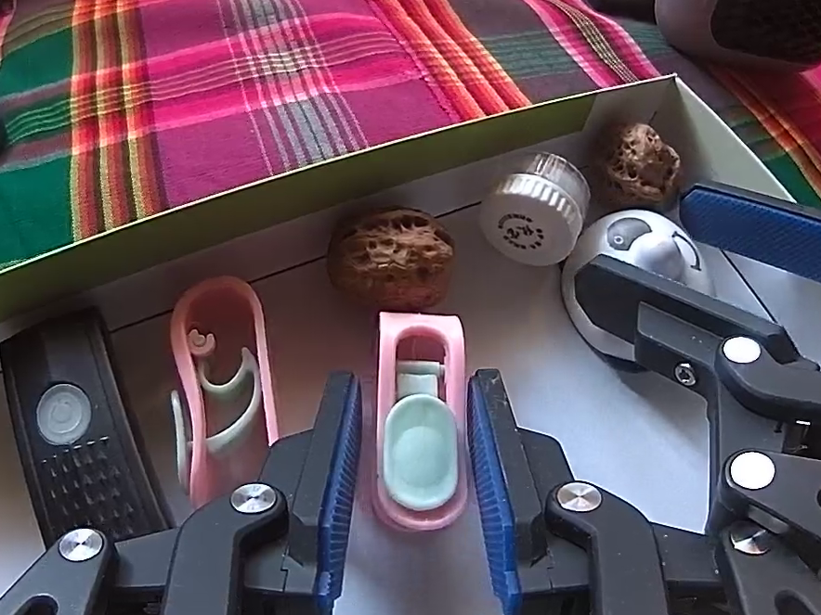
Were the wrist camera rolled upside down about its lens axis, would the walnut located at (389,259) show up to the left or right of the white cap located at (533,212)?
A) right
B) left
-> A) right
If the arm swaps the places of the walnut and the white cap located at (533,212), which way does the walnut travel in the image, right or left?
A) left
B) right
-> B) right
